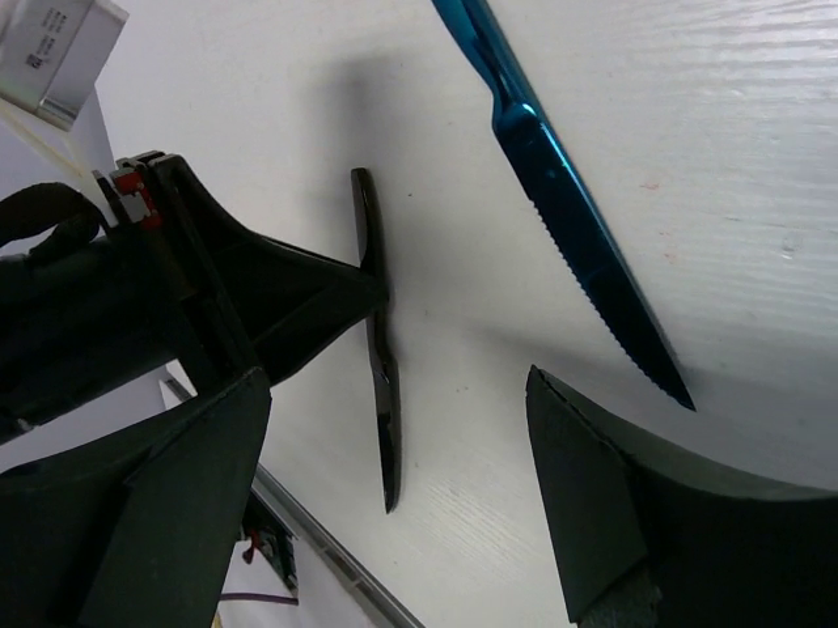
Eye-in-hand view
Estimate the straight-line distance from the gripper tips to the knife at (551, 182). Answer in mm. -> approx. 86 millimeters
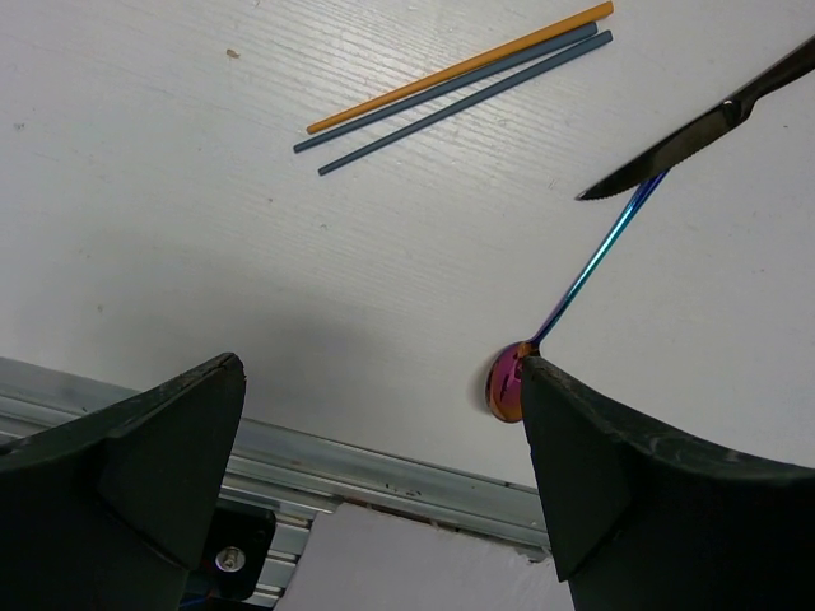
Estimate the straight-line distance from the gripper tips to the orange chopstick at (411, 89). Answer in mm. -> approx. 198 millimeters
